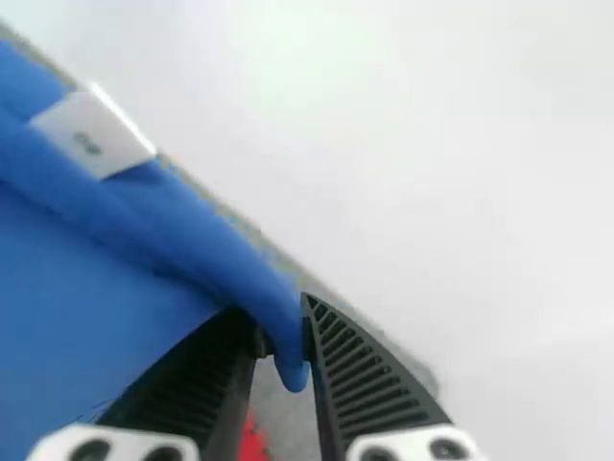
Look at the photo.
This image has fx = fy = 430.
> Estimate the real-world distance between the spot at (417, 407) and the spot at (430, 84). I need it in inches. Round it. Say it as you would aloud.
twenty inches
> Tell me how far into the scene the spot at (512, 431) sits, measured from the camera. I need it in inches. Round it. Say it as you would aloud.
twenty-seven inches
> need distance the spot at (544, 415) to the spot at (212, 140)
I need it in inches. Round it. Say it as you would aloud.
twenty-five inches
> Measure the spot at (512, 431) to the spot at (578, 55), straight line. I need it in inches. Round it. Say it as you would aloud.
twenty-two inches
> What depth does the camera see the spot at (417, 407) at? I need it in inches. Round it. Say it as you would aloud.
three inches
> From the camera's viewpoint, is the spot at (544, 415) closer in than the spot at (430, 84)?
nope
